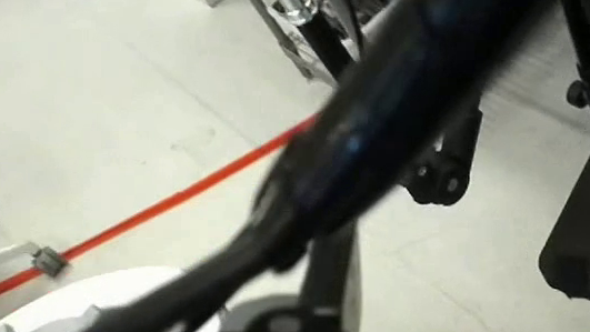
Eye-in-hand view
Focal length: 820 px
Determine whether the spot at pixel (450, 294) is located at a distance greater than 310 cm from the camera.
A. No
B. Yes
A

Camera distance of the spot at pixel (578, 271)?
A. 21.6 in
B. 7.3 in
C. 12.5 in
A

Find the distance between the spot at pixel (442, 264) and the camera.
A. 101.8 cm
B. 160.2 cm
B

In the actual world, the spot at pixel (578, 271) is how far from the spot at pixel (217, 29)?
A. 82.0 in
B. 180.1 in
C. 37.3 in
A

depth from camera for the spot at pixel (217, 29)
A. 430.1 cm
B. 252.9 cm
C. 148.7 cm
B

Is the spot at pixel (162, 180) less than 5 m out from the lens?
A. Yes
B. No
A

